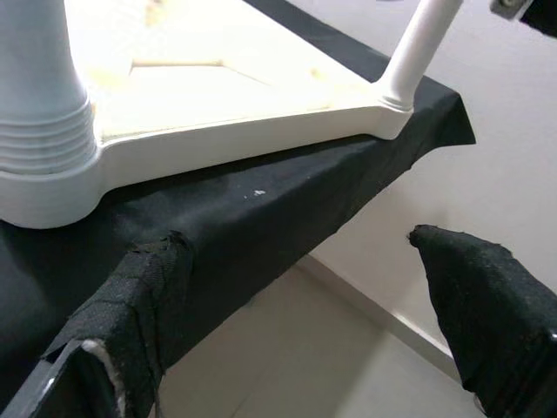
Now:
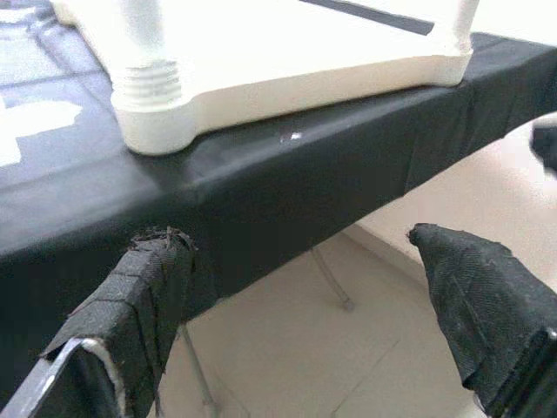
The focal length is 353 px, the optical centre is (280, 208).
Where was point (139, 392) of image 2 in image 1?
on the gripper
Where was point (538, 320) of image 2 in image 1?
on the gripper
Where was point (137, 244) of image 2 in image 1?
on the gripper
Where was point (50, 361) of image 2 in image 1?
on the gripper
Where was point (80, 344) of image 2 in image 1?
on the gripper
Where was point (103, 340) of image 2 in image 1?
on the gripper
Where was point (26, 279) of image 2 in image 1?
out of view
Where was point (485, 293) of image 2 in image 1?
on the gripper
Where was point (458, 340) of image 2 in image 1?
on the gripper
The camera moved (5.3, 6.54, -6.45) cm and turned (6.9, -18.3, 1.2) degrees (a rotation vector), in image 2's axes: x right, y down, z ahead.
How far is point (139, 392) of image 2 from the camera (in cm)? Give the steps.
Match in image 1: it moves with the camera, so can't triangulate
Estimated depth ≈ 7.0 cm
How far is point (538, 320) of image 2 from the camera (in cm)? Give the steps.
Match in image 1: it moves with the camera, so can't triangulate
Estimated depth ≈ 6.1 cm
